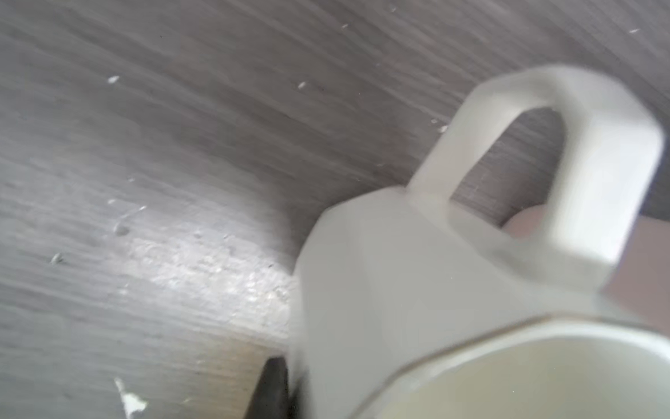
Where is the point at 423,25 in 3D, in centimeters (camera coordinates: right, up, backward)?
(3.7, 7.3, -15.8)

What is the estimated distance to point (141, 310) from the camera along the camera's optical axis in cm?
15.5

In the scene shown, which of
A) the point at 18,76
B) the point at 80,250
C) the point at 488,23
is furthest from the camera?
the point at 488,23

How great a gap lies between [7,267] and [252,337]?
9.9 centimetres

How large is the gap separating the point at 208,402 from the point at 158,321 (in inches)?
1.83

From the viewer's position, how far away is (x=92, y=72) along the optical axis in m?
0.12

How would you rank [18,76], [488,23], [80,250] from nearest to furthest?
[18,76]
[80,250]
[488,23]

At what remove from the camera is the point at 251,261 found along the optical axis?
0.545ft

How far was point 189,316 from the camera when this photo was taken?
16.4 cm

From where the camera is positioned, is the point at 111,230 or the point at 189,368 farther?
the point at 189,368

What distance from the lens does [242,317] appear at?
17.3cm

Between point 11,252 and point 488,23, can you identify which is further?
point 488,23

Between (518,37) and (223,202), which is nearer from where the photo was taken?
(223,202)

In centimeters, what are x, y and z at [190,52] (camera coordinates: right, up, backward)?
(-5.2, 5.3, -13.0)

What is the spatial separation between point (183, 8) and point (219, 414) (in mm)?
166

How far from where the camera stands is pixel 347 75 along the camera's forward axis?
0.15 meters

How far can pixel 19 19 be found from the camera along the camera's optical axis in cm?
10.8

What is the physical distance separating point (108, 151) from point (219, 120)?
41 millimetres

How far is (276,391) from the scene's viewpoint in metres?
0.09

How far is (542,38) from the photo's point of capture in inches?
7.11

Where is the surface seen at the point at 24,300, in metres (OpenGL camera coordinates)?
(-0.116, -0.031, -0.138)

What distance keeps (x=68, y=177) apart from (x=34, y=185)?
0.037ft

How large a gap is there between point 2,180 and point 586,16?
10.07 inches
